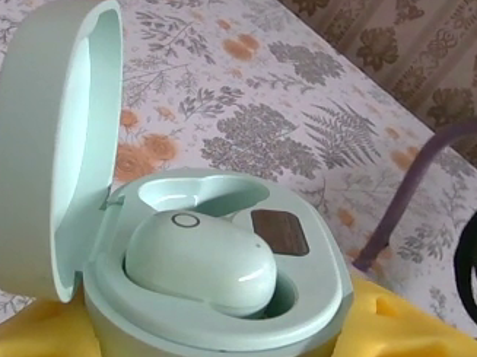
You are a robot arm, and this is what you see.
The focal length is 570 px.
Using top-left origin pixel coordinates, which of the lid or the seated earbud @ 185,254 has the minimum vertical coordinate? the lid
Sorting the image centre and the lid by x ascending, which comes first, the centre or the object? the object
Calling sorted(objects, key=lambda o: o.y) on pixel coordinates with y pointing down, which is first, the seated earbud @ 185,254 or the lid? the lid
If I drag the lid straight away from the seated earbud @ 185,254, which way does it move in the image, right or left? left
